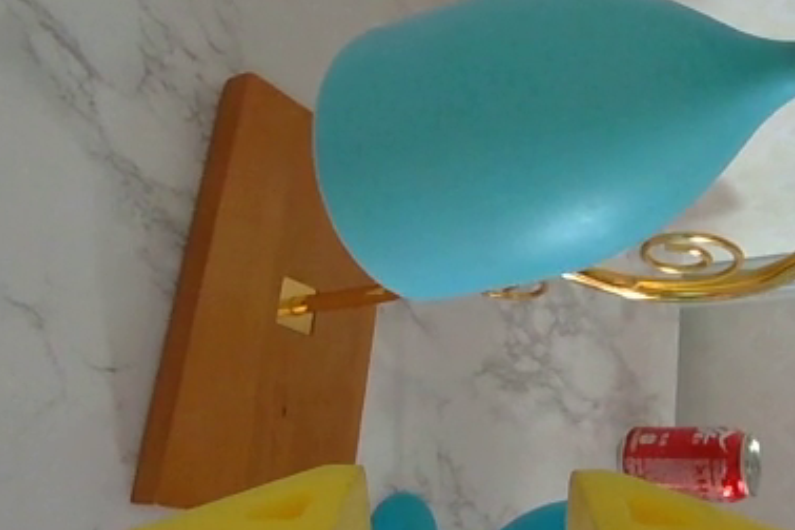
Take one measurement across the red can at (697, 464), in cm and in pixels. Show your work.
Actual span: about 12.1 cm
Edges: (618, 460), (757, 467)
Span in pixels = sqrt((757 - 618)^2 + (467 - 460)^2) = 139 px
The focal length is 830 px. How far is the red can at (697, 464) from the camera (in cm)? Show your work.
Depth = focal length * actual span / span in pixels = 830 * 12.1 / 139 = 72.3 cm
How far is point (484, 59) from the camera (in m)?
0.186
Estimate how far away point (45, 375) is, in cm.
33.0
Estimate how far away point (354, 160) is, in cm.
20.4
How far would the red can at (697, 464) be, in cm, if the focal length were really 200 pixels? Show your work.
Depth = focal length * actual span / span in pixels = 200 * 12.1 / 139 = 17.4 cm
